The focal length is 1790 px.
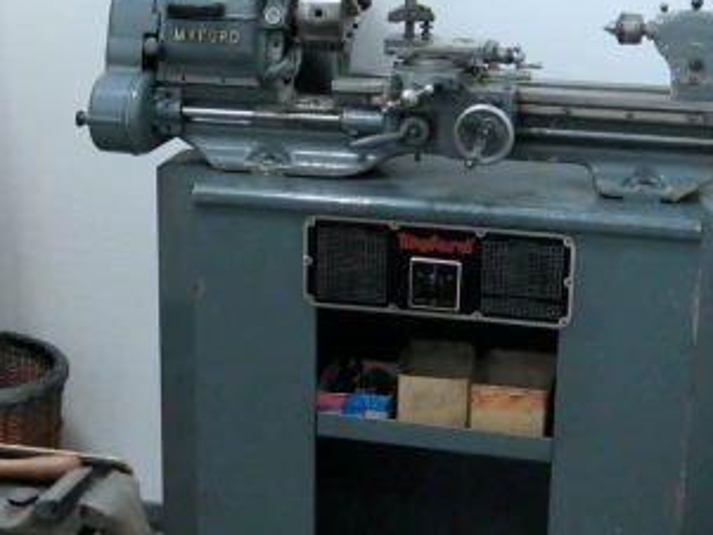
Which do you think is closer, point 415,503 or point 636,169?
point 636,169

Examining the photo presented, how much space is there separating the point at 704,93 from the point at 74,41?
1380 millimetres

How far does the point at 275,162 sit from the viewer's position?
2.96 meters

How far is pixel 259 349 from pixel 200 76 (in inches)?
18.1

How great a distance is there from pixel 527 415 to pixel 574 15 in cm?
80

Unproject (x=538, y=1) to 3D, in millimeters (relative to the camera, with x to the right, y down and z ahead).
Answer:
(329, -485, 3318)

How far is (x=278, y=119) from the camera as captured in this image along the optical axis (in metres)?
2.95

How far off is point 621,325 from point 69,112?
136 centimetres

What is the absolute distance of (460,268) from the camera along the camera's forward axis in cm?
284

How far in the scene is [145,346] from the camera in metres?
3.75

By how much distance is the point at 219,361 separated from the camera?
300 cm

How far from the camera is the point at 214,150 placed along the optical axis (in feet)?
9.77

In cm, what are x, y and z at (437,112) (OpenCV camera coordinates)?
(13, -24, 286)

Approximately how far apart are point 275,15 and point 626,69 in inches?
29.8

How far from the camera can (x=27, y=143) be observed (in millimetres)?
3704

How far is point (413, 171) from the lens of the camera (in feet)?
9.91

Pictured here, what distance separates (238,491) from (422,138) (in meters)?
0.68

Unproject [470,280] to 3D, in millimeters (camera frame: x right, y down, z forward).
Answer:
(178, 21, 2851)

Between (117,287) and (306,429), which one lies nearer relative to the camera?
(306,429)

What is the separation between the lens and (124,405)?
381 centimetres
